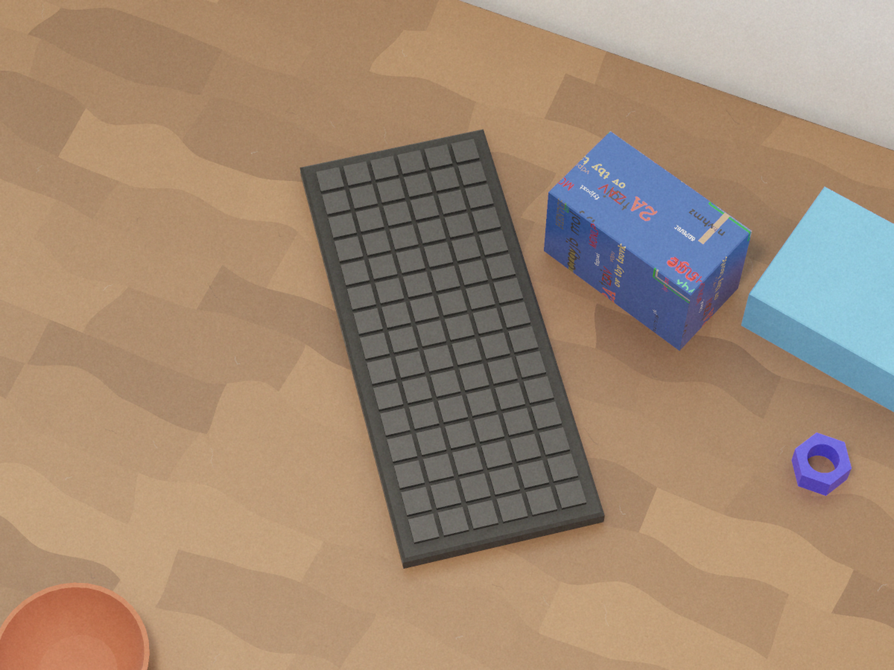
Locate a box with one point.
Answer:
(645, 240)

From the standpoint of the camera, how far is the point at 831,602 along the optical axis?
1311 mm

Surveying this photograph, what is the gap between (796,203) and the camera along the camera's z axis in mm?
1452

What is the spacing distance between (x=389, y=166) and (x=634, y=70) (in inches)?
7.74

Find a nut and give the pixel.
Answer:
(828, 451)

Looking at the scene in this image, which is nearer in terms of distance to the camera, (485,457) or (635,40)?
(485,457)

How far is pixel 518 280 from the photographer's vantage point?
140.6 cm

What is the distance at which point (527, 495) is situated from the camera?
1328 millimetres

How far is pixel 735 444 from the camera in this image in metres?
1.363

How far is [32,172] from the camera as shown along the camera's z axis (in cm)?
146.4

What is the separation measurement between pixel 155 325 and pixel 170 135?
152mm

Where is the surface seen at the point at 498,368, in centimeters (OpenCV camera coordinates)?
(3.4, 2.1, 137.1)

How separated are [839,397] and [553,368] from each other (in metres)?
0.187

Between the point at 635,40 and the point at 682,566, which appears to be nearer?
the point at 682,566

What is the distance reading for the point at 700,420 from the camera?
1.372m

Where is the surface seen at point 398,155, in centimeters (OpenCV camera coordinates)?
(-3.3, -12.3, 145.0)

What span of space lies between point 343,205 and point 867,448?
383mm

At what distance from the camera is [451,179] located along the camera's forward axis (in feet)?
4.727

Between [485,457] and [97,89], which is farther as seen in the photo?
[97,89]
